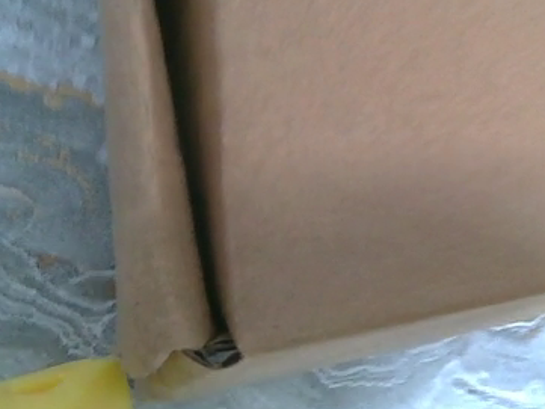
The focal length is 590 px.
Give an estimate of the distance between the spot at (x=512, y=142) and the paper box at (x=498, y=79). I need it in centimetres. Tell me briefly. The distance is about 1.0 centimeters.
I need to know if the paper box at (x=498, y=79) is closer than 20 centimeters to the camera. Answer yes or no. yes
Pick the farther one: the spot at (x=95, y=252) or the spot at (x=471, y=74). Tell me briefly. The farther one is the spot at (x=95, y=252).
